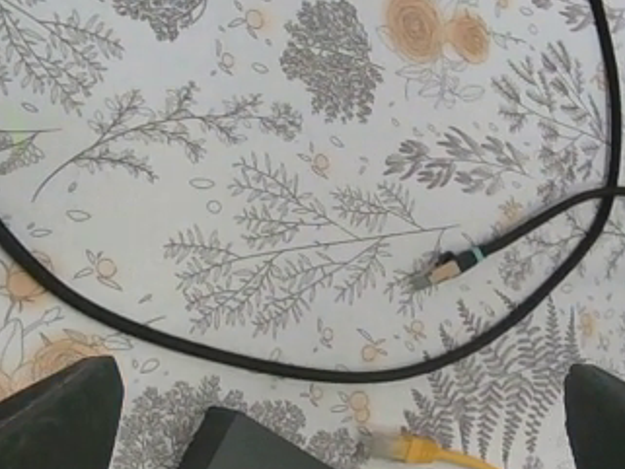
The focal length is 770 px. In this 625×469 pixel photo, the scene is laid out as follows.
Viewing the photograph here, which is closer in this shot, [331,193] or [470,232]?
[331,193]

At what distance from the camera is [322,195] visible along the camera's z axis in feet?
1.220

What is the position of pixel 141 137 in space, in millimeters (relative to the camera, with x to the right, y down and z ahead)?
(-71, -40, 325)

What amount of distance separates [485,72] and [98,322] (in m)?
0.262

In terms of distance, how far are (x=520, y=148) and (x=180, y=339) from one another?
241 mm

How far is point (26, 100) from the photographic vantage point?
0.990ft

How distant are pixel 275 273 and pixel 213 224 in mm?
37

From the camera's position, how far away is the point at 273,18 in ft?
1.203

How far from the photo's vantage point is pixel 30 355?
292 millimetres

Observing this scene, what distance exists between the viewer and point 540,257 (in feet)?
1.485

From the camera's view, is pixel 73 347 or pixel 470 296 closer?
pixel 73 347

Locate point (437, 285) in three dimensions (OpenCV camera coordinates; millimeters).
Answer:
(67, 27, 406)

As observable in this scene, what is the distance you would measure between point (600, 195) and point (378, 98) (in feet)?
0.589

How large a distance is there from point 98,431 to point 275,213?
0.738 ft

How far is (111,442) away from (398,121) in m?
0.287

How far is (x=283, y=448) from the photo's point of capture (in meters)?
0.318

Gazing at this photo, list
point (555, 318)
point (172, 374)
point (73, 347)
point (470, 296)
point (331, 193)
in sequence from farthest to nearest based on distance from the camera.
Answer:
point (555, 318) → point (470, 296) → point (331, 193) → point (172, 374) → point (73, 347)

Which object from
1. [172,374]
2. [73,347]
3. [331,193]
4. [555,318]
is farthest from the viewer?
[555,318]

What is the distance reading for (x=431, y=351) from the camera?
400 millimetres

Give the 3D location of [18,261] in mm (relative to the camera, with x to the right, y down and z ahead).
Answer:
(-110, 11, 292)

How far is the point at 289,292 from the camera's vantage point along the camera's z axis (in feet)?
1.171

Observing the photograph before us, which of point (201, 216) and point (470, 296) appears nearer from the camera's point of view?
point (201, 216)

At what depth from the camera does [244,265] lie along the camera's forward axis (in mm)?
345
